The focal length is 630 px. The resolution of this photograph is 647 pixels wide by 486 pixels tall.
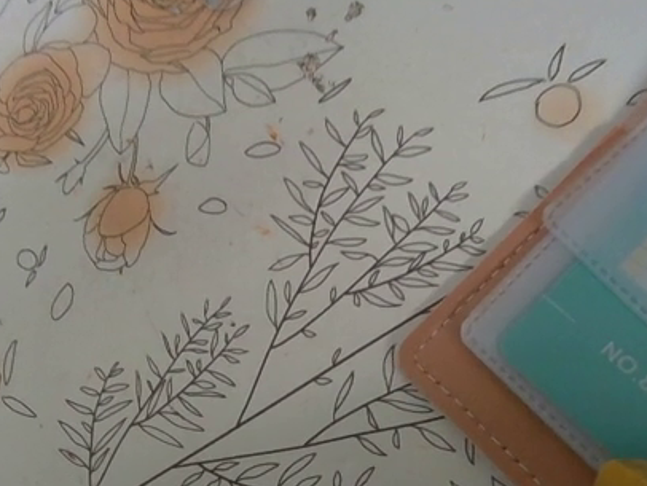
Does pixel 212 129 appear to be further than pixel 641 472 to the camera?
Yes

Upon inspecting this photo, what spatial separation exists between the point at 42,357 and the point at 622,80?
12.9 centimetres

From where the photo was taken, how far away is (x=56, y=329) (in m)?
0.133

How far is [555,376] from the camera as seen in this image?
0.349 feet

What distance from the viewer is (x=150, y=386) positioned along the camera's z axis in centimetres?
12.6

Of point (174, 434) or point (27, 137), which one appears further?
point (27, 137)

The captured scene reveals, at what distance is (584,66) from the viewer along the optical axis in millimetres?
122

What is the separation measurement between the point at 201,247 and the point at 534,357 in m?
0.067

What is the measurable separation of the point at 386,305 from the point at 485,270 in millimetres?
19

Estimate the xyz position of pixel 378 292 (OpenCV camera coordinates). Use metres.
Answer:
(0.010, 0.010, 0.121)

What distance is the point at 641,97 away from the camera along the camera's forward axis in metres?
0.119

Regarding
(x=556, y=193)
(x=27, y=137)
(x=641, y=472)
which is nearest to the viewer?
(x=641, y=472)

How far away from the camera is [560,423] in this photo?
0.106 meters

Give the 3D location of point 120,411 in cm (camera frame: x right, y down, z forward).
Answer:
(-4.2, 3.5, 12.6)

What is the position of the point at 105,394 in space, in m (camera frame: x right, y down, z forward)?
(-0.046, 0.032, 0.128)

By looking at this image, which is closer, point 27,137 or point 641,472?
point 641,472

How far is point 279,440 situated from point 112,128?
0.078 m

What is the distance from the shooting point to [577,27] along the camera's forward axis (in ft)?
0.406

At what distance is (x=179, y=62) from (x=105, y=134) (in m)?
0.023

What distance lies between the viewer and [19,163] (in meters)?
0.143

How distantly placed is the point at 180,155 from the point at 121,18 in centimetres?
3.9

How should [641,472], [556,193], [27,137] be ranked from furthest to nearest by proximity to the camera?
1. [27,137]
2. [556,193]
3. [641,472]

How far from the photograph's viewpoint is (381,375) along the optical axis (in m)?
0.118
